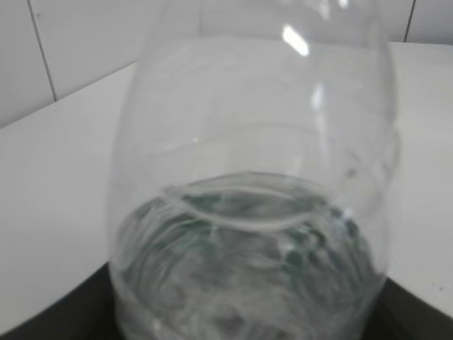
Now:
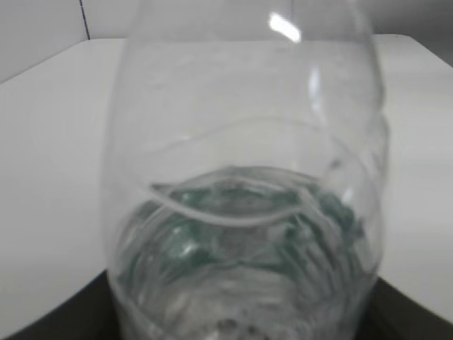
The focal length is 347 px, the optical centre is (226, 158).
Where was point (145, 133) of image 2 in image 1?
[254, 124]
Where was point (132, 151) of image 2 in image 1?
[242, 139]
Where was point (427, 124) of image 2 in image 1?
out of view
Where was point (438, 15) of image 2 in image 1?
out of view
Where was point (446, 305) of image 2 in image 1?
out of view
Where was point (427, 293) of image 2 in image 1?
out of view
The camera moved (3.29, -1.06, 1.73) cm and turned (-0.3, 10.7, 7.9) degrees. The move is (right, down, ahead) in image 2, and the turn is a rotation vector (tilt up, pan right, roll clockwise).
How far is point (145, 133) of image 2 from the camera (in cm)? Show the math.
Match in image 1: (254, 124)
Lens distortion: small
With the camera's turn undone = (254, 124) rotated by (0.3, -10.7, -7.9) degrees = (184, 123)
Shift in x = 184 − 145 = 39 px
Pixels from centre = 184 − 226 = -42 px
Depth = (focal length × move right − pixels from centre × move ahead) / shift = (347 × 3.29 − (-42) × 1.73) / 39 = (1141.63 − (-72.66)) / 39 = 1214.29 / 39 = 31.1 cm
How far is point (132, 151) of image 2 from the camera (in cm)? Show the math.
Match in image 1: (242, 139)
Lens distortion: small
With the camera's turn undone = (242, 139) rotated by (0.3, -10.7, -7.9) degrees = (174, 139)
Shift in x = 174 − 132 = 42 px
Pixels from centre = 174 − 226 = -52 px
Depth = (focal length × move right − pixels from centre × move ahead) / shift = (347 × 3.29 − (-52) × 1.73) / 42 = (1141.63 − (-89.96)) / 42 = 1231.59 / 42 = 29.3 cm
